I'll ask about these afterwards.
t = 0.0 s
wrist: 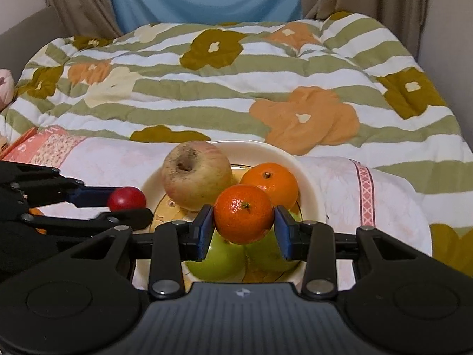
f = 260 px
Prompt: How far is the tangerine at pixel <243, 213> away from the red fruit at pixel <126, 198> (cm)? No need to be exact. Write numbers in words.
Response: Twelve centimetres.

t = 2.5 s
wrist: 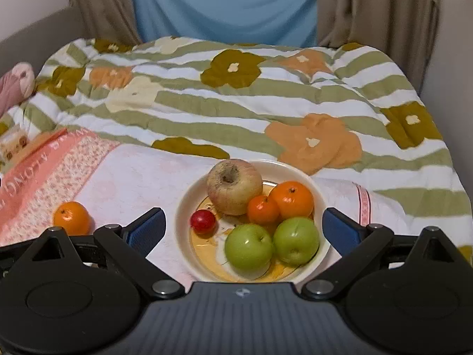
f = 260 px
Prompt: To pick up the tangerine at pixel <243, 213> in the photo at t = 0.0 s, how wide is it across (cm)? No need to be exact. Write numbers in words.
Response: Three centimetres.

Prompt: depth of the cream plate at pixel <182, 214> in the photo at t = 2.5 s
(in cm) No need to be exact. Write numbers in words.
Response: Thirty-three centimetres.

